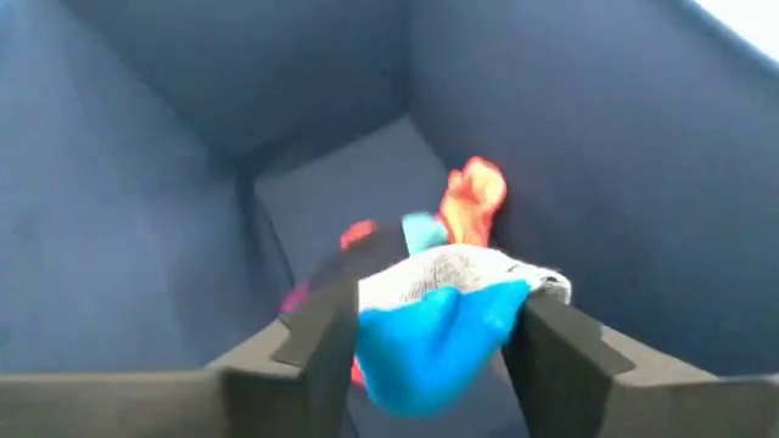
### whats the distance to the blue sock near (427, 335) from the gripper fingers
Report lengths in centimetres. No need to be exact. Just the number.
2

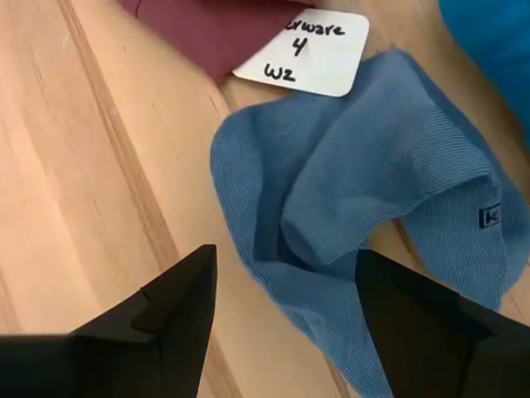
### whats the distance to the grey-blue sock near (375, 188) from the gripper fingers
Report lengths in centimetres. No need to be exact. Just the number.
4

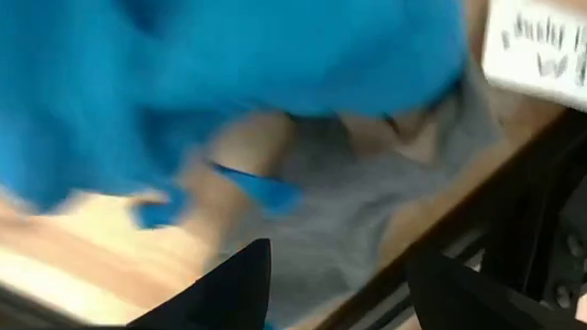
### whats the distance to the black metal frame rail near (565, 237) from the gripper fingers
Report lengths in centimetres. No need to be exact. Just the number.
7

